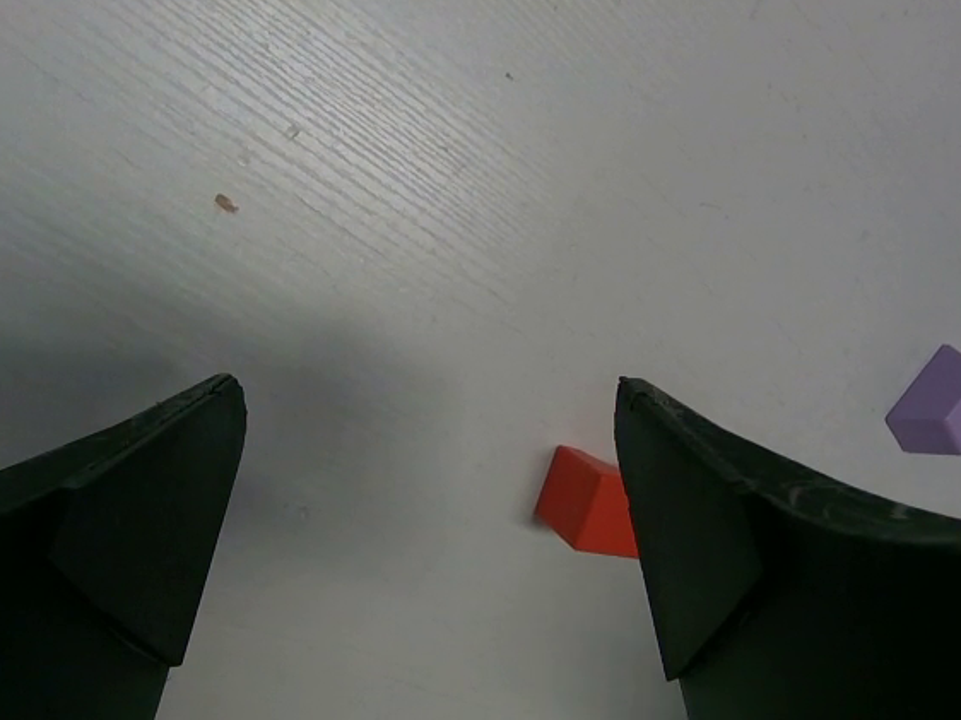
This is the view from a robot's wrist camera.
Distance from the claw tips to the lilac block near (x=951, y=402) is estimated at 11.8in.
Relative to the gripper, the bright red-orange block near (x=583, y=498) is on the right.
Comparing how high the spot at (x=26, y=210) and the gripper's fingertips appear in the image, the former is higher.
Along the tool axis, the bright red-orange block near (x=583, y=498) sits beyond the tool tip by 0.8in.
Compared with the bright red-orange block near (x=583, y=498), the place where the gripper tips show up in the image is higher.
